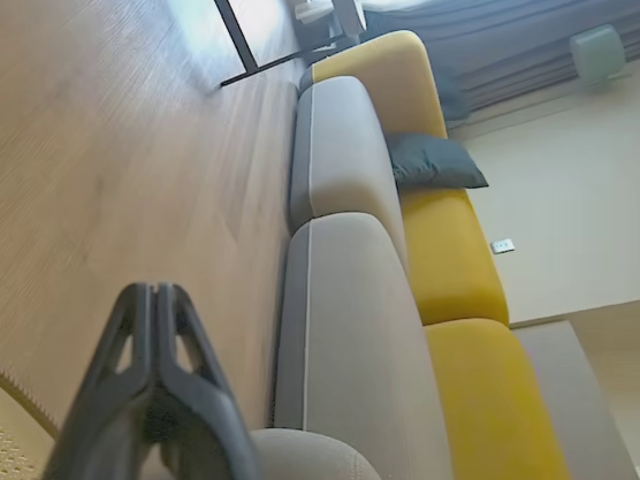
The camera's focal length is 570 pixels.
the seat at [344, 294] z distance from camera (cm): 167
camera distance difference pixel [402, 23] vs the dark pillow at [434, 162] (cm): 73
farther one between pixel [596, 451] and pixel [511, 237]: pixel [511, 237]
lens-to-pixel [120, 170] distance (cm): 102
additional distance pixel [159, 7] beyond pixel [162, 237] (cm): 31
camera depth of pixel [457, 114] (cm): 367
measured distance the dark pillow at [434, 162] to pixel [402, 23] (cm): 120
